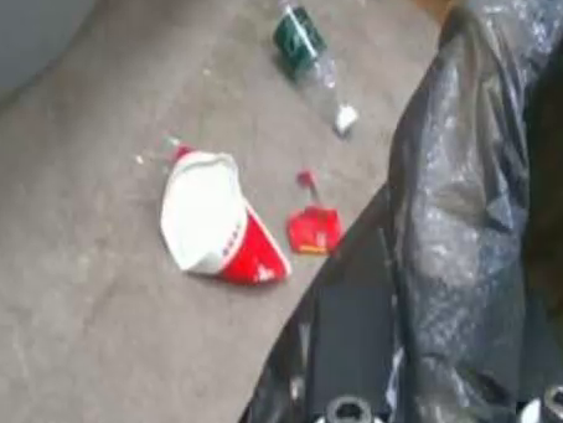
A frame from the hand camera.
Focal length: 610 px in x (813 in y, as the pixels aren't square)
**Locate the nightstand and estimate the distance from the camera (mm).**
I can't spot any nightstand.

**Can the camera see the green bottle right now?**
Yes.

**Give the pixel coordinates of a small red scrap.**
[314, 231]

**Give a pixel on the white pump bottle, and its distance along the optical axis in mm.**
The camera can't see the white pump bottle from here.

